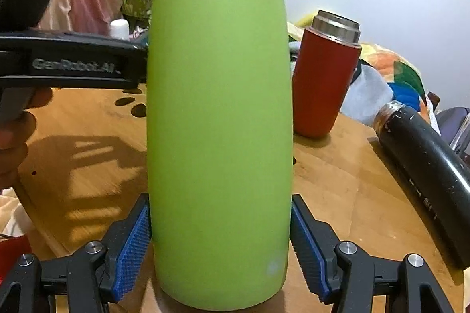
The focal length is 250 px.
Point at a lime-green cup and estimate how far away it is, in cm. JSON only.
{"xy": [220, 88], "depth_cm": 8.4}
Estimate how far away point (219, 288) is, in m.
0.089
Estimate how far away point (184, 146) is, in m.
0.087
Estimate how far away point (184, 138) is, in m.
0.087
